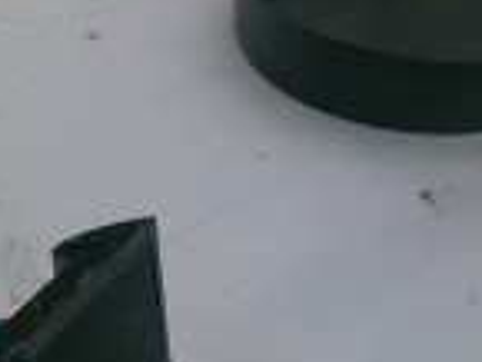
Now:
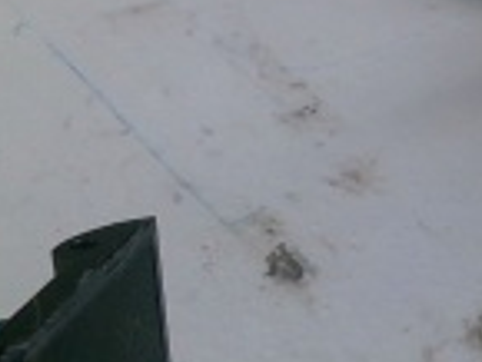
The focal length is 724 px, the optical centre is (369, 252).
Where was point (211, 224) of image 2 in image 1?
out of view
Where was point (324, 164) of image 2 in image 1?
out of view
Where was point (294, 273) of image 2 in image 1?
out of view
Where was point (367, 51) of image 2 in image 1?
[167, 239]
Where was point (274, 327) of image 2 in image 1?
out of view
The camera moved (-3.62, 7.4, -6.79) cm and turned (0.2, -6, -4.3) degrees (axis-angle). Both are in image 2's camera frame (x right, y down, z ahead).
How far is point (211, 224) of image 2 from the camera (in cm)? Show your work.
Same point in image 1: out of view, so can't triangulate
Depth ≈ 21.8 cm
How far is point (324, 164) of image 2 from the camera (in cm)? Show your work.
Same point in image 1: out of view, so can't triangulate
Depth ≈ 24.0 cm
